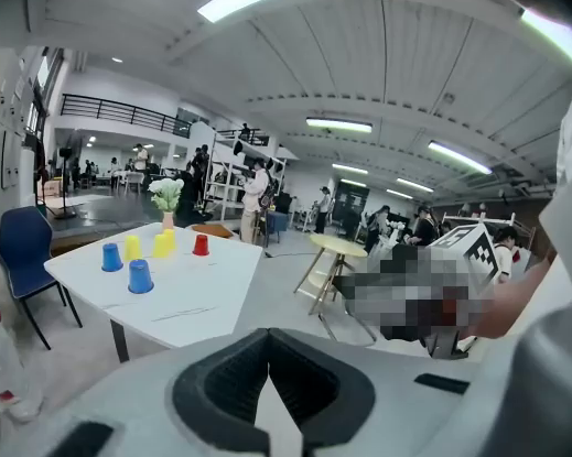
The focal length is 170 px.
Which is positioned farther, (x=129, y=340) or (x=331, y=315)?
(x=331, y=315)

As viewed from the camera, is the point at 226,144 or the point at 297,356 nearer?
the point at 297,356

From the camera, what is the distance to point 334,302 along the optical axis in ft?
6.16

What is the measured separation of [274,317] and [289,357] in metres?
1.51

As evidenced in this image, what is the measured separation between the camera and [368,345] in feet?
4.17

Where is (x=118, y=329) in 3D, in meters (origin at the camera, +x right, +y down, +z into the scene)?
(-0.703, 0.417, 0.416)

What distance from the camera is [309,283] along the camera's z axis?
7.126ft

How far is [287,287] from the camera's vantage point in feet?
6.37

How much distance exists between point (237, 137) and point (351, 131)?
2577 millimetres

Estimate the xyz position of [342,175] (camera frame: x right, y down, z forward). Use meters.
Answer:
(1.819, -1.718, 5.274)

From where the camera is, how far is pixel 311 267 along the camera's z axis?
1.82 metres

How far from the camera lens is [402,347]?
1308 mm

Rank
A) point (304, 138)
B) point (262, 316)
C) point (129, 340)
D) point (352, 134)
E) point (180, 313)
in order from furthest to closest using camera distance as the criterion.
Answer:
point (304, 138) > point (352, 134) > point (262, 316) > point (129, 340) > point (180, 313)

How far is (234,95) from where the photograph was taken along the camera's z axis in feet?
9.43

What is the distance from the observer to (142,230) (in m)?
0.70

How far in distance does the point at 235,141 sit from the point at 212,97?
1.14 meters

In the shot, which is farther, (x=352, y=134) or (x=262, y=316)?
(x=352, y=134)

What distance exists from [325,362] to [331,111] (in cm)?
376.8

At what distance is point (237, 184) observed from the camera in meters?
3.22

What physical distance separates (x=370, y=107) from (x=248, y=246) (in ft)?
10.26

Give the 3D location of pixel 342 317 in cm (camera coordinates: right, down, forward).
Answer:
(62.8, 94.6, 162.1)

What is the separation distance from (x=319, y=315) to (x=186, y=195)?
2674 millimetres

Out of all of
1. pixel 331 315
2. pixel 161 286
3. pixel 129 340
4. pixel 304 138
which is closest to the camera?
pixel 161 286
